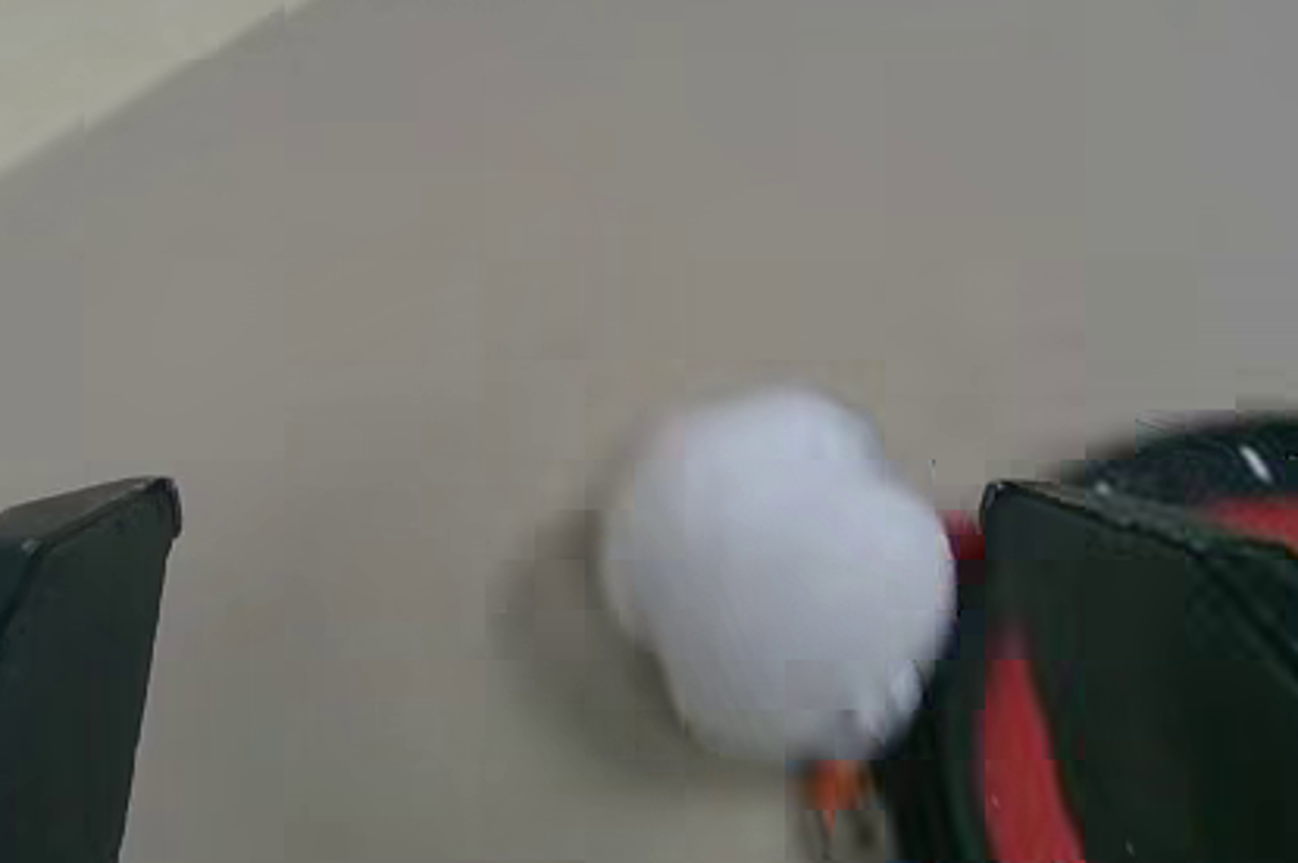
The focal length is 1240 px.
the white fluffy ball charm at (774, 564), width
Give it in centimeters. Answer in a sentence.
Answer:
Side to side, the width of the white fluffy ball charm at (774, 564) is about 5.6 cm.
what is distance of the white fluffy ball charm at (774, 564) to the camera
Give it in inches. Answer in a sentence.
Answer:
From the lens, the white fluffy ball charm at (774, 564) is about 8.5 in away.
